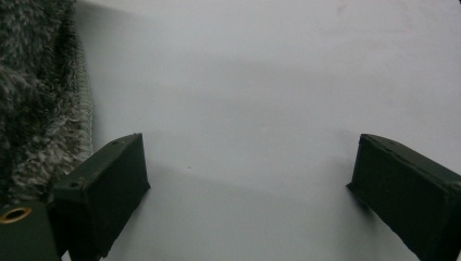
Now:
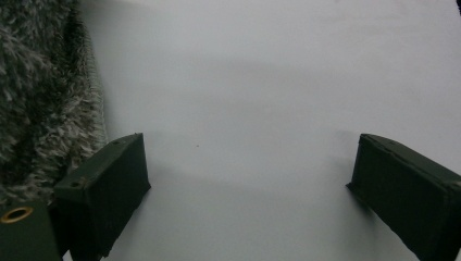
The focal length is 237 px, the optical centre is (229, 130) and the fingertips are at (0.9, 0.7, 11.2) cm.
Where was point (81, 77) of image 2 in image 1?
[69, 93]
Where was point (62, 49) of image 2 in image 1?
[52, 62]
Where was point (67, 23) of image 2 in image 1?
[59, 34]
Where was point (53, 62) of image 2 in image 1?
[41, 77]
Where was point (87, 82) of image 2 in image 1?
[76, 98]
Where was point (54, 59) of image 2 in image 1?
[43, 73]
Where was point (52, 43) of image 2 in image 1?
[40, 58]
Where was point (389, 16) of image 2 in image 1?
[394, 29]
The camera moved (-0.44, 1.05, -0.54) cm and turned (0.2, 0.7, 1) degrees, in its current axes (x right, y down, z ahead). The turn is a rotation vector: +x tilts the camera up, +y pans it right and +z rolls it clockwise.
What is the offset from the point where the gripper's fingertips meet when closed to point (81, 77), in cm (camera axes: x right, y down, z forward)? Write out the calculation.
Match in image 1: (69, 93)
Lens distortion: small
With the camera's turn undone = (69, 93) rotated by (-0.2, -0.7, -1) degrees = (64, 96)
Parallax in y = 96 - 77 = 19 px
Pixels from centre = 96 - 130 = -34 px
Depth = (focal length · move down - pixels from centre · move ahead) / parallax = (237 · 1.05 - (-34) · (-0.54)) / 19 = (248.85 - 18.36) / 19 = 230.49 / 19 = 12.1 cm
Right of the camera = (x - centre x) · depth / focal length = (81 - 229) · 12.1 / 237 = -7.6 cm
Down from the camera = (y - centre y) · depth / focal length = (77 - 130) · 12.1 / 237 = -2.7 cm
From the fingertips = (right, down, depth) - fingertips = (-7.6, -2.7, 12.1) - (0.9, 0.7, 11.2) = (-8.5, -3.4, 0.9) cm
Between the fingers? no
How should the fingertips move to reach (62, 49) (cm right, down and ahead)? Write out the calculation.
Match in image 1: (52, 62)
Lens distortion: small
With the camera's turn undone = (52, 62) rotated by (-0.2, -0.7, -1) degrees = (46, 65)
Parallax in x = 46 - 62 = -16 px
Pixels from centre = 46 - 229 = -183 px
Depth = (focal length · move right - pixels from centre · move ahead) / parallax = (237 · (-0.44) - (-183) · (-0.54)) / (-16) = (-104.28 - 98.82) / (-16) = -203.1 / (-16) = 12.7 cm
Right of the camera ≈ -9.1 cm
Down from the camera ≈ -4.4 cm
From the fingertips = (right, down, depth) - fingertips = (-9.1, -4.4, 12.7) - (0.9, 0.7, 11.2) = (-10.0, -5.1, 1.5) cm
Between the fingers? no
